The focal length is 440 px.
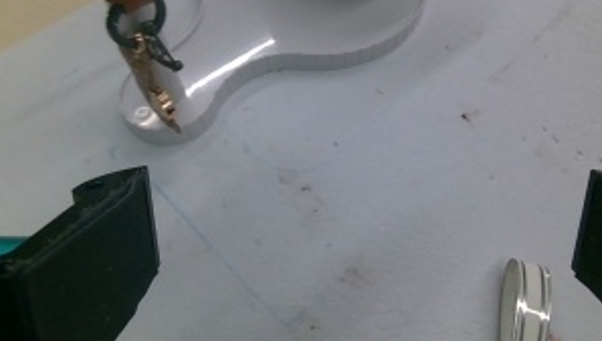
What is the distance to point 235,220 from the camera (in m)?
0.25

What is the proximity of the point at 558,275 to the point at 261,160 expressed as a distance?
17.8cm

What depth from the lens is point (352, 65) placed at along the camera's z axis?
0.29 metres

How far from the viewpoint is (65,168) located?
259mm

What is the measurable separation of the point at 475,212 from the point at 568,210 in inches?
2.22

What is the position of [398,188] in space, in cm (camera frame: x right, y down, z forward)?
(5.7, 1.1, 25.5)

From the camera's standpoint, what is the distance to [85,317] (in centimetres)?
7.0

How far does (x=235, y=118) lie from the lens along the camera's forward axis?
10.82 inches

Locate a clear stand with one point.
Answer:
[297, 25]

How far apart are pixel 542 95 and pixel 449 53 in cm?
6.8

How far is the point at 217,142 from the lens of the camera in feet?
0.88

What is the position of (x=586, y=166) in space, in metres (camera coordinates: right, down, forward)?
(0.177, -0.002, 0.263)

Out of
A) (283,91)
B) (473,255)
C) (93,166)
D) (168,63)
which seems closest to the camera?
(168,63)

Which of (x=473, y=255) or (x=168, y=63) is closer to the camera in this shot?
(x=168, y=63)

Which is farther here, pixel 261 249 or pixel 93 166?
pixel 93 166

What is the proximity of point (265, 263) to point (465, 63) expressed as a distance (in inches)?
7.51

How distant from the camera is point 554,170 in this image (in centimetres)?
26.1

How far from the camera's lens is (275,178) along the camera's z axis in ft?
0.84

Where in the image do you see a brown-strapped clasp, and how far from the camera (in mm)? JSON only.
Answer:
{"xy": [148, 83], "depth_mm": 217}
